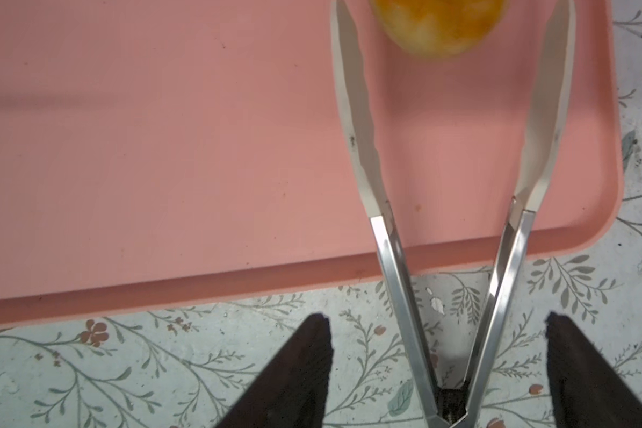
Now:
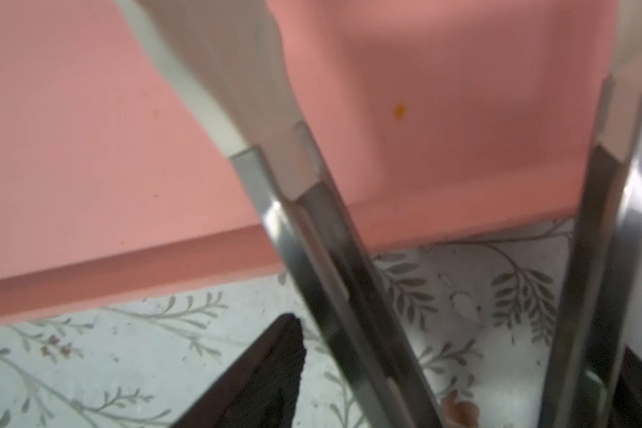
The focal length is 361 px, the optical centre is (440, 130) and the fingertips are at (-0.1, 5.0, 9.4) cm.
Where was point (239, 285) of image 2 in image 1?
[313, 291]
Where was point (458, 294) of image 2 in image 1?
[434, 298]
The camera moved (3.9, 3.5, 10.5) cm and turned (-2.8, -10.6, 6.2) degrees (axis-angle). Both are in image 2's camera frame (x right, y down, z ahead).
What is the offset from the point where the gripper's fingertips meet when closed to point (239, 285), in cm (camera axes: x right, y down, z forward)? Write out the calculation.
Match in image 1: (313, 291)
Lens distortion: small
With the camera's turn undone = (313, 291) rotated by (2.8, 10.6, -6.2) degrees = (402, 273)
Shift in x = 402 - 239 = 163 px
Pixels from centre = 402 - 440 = -38 px
Depth = (focal length · move right - pixels from centre · move ahead) / shift = (361 · 3.9 - (-38) · 10.5) / 163 = (1407.9 - (-399)) / 163 = 1806.9 / 163 = 11.1 cm
Right of the camera ≈ -6.2 cm
Down from the camera ≈ 4.5 cm
Offset = (right, down, depth) - fingertips = (-6.2, 4.5, 11.1) - (-0.1, 5.0, 9.4) = (-6.1, -0.5, 1.7) cm
If I closed now, would that point be between the fingertips? no
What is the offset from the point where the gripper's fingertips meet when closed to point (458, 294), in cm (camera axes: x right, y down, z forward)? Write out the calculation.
Match in image 1: (434, 298)
Lens distortion: small
With the camera's turn undone = (434, 298) rotated by (2.8, 10.6, -6.2) degrees = (518, 276)
Shift in x = 518 - 458 = 60 px
Pixels from centre = 518 - 440 = 78 px
Depth = (focal length · move right - pixels from centre · move ahead) / shift = (361 · 3.9 - 78 · 10.5) / 60 = (1407.9 - 819) / 60 = 588.9 / 60 = 9.8 cm
Right of the camera ≈ 0.5 cm
Down from the camera ≈ 4.2 cm
Offset = (right, down, depth) - fingertips = (0.5, 4.2, 9.8) - (-0.1, 5.0, 9.4) = (0.6, -0.8, 0.4) cm
If I closed now, would that point be between the fingertips? maybe
